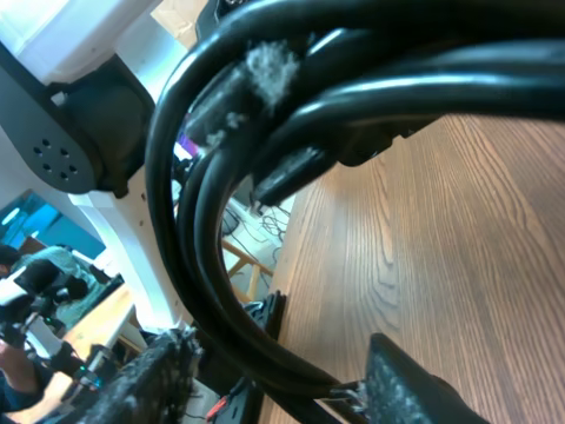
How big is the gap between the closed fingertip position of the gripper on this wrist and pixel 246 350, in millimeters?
21

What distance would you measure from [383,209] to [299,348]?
241 mm

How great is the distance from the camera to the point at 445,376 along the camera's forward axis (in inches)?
12.21

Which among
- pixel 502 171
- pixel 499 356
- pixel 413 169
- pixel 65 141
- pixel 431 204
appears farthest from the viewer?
pixel 413 169

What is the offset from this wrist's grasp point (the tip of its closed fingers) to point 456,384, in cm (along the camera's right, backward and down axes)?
(13.7, -20.4, 10.1)

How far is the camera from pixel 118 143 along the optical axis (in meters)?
0.29

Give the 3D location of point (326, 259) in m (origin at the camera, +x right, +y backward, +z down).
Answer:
(0.069, -0.600, 0.075)

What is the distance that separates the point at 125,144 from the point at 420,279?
0.32m

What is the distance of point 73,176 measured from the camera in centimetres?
27.9

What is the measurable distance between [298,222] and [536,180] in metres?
0.48

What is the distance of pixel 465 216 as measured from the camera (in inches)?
16.94

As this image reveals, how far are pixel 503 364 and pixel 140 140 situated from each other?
1.081ft

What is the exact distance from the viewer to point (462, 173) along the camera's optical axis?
1.620 feet

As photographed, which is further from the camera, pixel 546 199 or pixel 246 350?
pixel 546 199

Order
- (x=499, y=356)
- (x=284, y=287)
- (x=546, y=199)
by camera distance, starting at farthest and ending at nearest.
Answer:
1. (x=284, y=287)
2. (x=546, y=199)
3. (x=499, y=356)

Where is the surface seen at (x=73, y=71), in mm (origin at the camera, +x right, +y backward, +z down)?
(-138, -249, -93)

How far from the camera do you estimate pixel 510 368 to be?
27.7 centimetres

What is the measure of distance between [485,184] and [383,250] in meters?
0.15

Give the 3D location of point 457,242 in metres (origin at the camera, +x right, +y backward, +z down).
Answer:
(0.189, -0.411, 0.032)

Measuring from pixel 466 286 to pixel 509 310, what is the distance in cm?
5.1

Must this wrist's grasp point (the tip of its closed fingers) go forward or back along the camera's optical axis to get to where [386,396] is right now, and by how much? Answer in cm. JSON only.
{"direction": "back", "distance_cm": 2.3}

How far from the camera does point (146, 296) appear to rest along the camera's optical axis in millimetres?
395

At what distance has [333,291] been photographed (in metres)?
0.52

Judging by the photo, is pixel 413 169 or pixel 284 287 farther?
pixel 284 287

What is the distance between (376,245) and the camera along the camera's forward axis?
0.52m

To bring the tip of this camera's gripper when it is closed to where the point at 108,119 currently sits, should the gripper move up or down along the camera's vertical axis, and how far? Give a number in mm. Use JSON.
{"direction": "up", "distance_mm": 103}

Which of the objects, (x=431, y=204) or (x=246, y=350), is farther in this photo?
(x=431, y=204)
